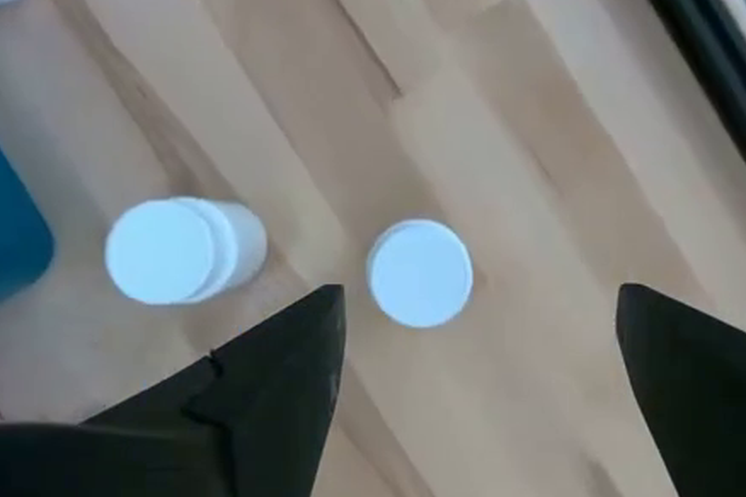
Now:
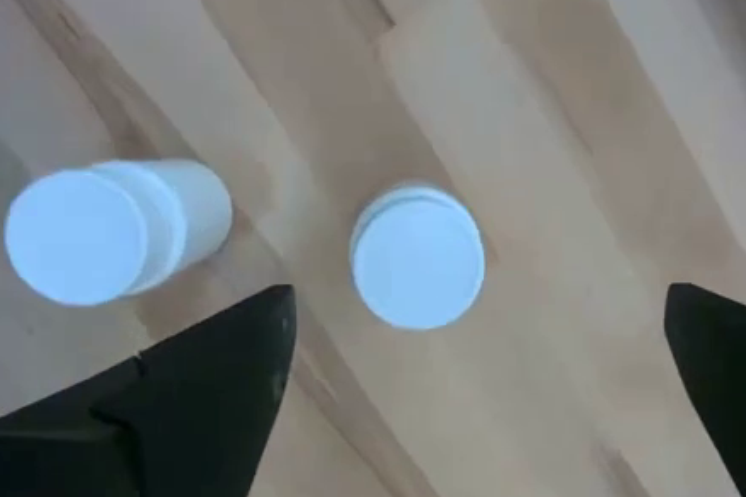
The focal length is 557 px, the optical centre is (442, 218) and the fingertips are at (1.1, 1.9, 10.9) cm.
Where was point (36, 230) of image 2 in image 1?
[131, 245]
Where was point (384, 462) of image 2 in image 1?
[388, 465]
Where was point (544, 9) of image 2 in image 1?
[524, 85]
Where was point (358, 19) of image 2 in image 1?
[374, 91]
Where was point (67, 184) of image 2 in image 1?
[156, 210]
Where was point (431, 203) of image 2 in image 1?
[431, 228]
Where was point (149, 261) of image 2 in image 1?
[213, 271]
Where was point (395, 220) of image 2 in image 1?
[404, 238]
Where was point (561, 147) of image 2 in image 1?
[538, 191]
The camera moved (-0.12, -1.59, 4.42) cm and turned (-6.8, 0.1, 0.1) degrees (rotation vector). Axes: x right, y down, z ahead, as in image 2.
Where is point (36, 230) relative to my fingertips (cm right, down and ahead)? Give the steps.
Match in image 1: (131, 245)
Lens distortion: small
Without the rotation = (131, 245) rotated by (6.8, -0.1, -0.1) degrees = (129, 179)
Shift in x = 129 - 36 = 93 px
Pixels from centre = 129 - 442 = -313 px
Depth = (focal length · move right - pixels from centre · move ahead) / shift = (557 · (-0.12) - (-313) · 4.42) / 93 = (-66.84 - (-1383.46)) / 93 = 1316.62 / 93 = 14.2 cm
Right of the camera = (x - centre x) · depth / focal length = (36 - 442) · 14.2 / 557 = -10.4 cm
Down from the camera = (y - centre y) · depth / focal length = (230 - 218) · 14.2 / 557 = 0.3 cm
Offset = (right, down, depth) - fingertips = (-10.4, 0.3, 14.2) - (1.1, 1.9, 10.9) = (-11.5, -1.6, 3.3) cm
Between the fingers? no
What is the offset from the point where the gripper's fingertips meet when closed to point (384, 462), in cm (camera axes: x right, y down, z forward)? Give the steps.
Match in image 1: (388, 465)
Lens distortion: small
Without the rotation = (388, 465) rotated by (6.8, -0.1, -0.1) degrees = (390, 390)
Shift in y = 390 - 462 = -72 px
Pixels from centre = 390 - 218 = 172 px
Depth = (focal length · move down - pixels from centre · move ahead) / shift = (557 · (-1.59) - 172 · 4.42) / (-72) = (-885.63 - 760.24) / (-72) = -1645.87 / (-72) = 22.9 cm
Right of the camera = (x - centre x) · depth / focal length = (384 - 442) · 22.9 / 557 = -2.4 cm
Down from the camera = (y - centre y) · depth / focal length = (462 - 218) · 22.9 / 557 = 10.0 cm
Offset = (right, down, depth) - fingertips = (-2.4, 10.0, 22.9) - (1.1, 1.9, 10.9) = (-3.5, 8.1, 12.0) cm
Between the fingers? no
